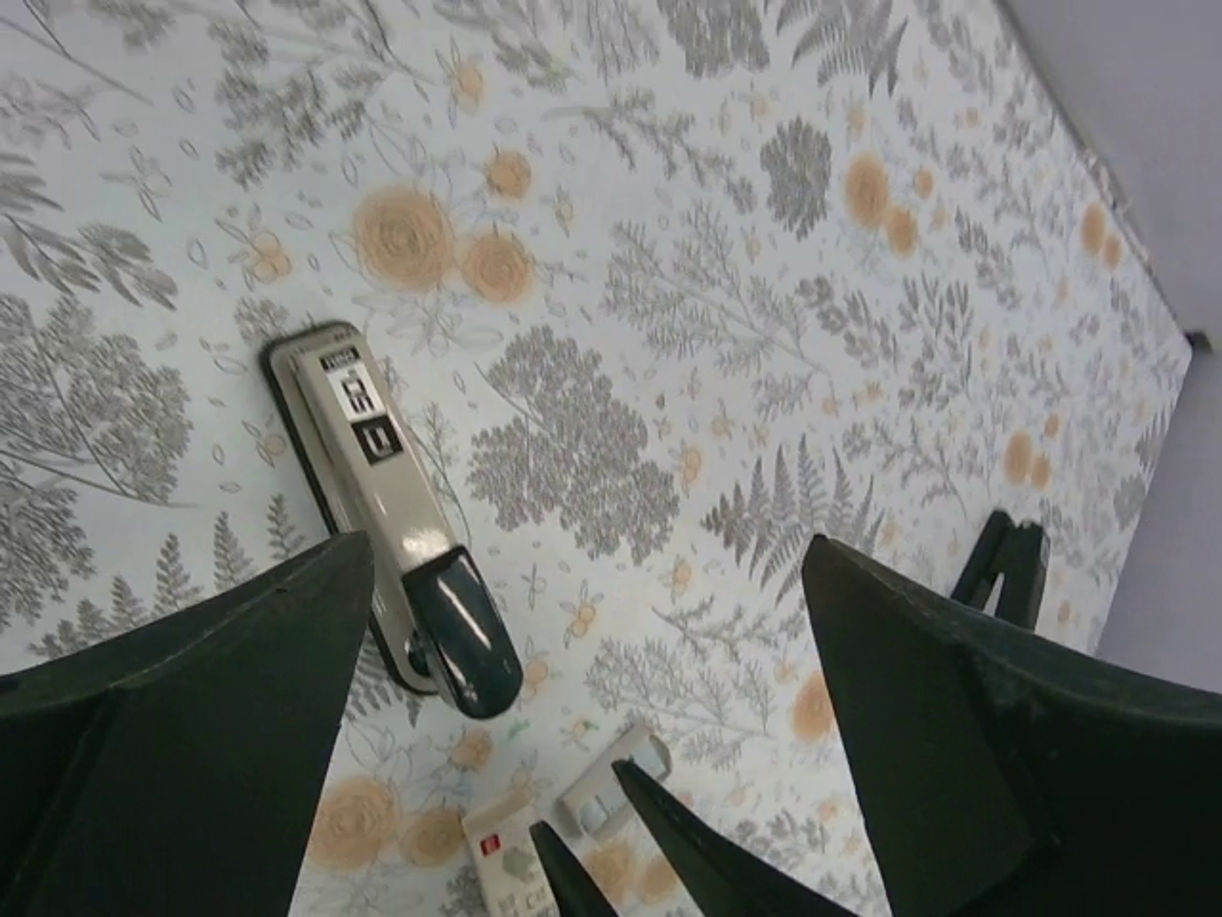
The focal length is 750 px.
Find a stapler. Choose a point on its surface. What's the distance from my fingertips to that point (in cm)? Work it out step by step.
Where the fingertips would meet: pixel (589, 556), depth ≈ 14.9 cm
Stapler: pixel (440, 629), depth ≈ 25.7 cm
Forward = object depth − fingertip depth = 25.7 − 14.9 = 10.8 cm
Right of the fingertips ≈ -5.2 cm
Down from the fingertips ≈ 3.8 cm
Distance = √(forward² + right² + down²) = √(10.8² + (-5.2)² + 3.8²) = 12.6 cm
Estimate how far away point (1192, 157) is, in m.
0.573
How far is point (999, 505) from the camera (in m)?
0.566
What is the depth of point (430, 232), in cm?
29.8
